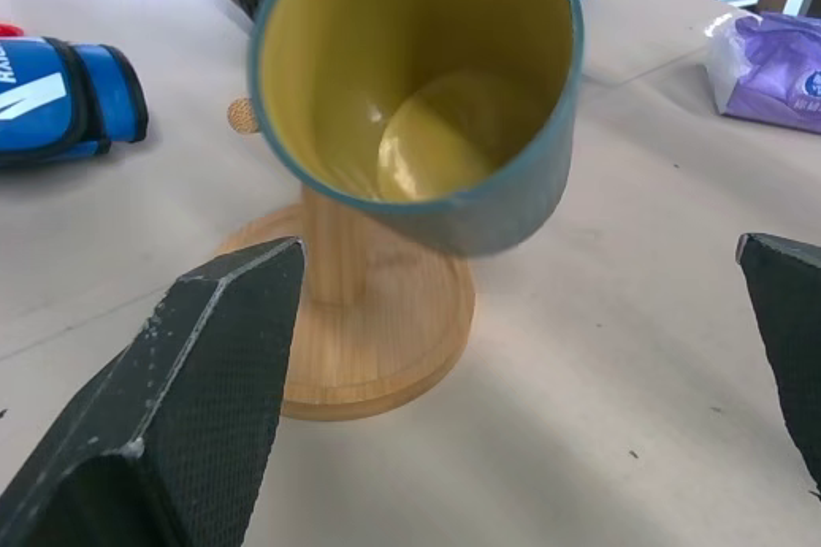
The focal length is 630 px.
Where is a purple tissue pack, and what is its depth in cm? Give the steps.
Pixel: (809, 75)
Edges: (796, 129), (817, 20)
Size in the image = sqrt((817 - 796)^2 + (129 - 20)^2) = 111 px
Physical size: about 7.8 cm
Depth = focal length * physical size / size in the image = 630 * 7.8 / 111 = 44.3 cm
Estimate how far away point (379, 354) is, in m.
0.25
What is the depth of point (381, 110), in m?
0.20
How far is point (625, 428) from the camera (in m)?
0.24
